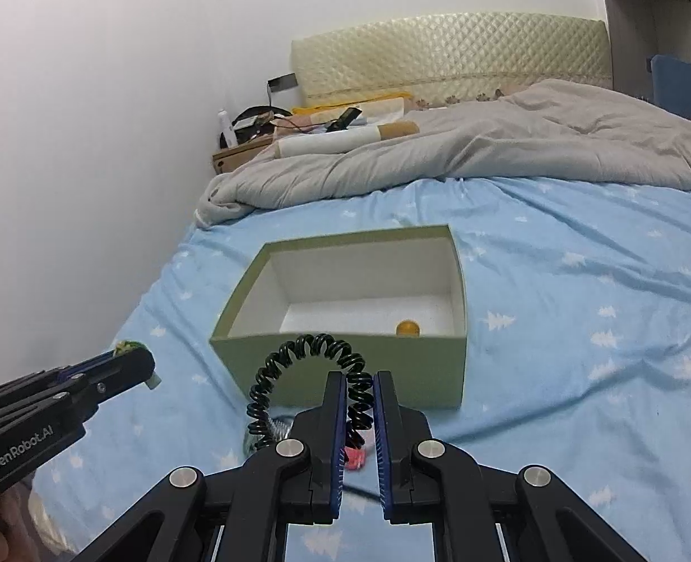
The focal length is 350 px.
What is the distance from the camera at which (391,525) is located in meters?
0.23

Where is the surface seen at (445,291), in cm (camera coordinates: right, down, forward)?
(13.2, 1.3, 44.2)

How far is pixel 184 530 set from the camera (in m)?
0.05

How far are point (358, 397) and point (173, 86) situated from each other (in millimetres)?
1704

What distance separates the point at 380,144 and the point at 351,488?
74.4 centimetres

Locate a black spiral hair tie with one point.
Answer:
(302,367)

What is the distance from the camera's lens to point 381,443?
80 millimetres

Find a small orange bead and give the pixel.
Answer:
[407,328]

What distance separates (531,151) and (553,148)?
2.32 inches

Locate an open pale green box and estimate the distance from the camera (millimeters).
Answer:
(403,373), 292 millimeters

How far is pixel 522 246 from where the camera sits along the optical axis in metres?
0.47

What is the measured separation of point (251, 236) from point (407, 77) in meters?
1.32

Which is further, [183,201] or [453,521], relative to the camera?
[183,201]

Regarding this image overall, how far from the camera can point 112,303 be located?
1023mm

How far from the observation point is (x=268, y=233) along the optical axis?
716mm

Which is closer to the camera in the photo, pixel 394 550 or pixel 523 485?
pixel 523 485

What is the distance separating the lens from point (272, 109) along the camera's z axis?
175.6cm

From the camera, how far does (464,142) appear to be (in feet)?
2.32

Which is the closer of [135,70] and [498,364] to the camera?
[498,364]

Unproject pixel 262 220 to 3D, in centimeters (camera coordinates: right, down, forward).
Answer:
(-19.4, -14.2, 78.3)
